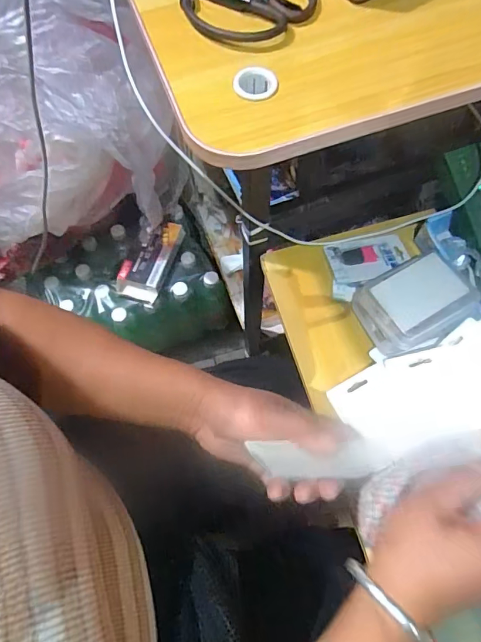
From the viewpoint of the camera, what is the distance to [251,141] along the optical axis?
11.09 inches

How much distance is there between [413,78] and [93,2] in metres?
0.611

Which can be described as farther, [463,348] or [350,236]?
[350,236]

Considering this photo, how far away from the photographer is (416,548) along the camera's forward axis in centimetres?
27.4

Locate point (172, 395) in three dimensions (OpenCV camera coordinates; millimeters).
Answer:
(-54, 59, 343)

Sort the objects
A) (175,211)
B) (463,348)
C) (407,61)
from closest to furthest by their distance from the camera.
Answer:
(407,61)
(463,348)
(175,211)

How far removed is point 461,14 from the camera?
1.063ft

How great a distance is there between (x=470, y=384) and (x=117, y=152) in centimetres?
51.3

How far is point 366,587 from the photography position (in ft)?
0.896

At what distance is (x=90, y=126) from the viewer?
1.834ft

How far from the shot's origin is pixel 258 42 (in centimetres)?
30.7

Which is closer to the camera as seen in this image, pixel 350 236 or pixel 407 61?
pixel 407 61

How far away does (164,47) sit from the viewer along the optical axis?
1.040 feet

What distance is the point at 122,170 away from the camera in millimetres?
708

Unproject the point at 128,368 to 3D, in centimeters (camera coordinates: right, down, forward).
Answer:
(-8.9, 3.7, 34.5)

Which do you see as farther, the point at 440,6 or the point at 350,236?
the point at 350,236

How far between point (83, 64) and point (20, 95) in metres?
0.111

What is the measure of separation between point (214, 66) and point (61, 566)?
31.3 centimetres

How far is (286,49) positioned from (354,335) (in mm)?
316

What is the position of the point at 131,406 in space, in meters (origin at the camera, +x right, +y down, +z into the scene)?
(-0.085, 0.067, 0.342)

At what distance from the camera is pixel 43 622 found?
0.541 ft

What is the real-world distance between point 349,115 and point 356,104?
0.013 metres

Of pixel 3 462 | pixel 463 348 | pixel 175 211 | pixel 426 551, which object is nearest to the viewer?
pixel 3 462
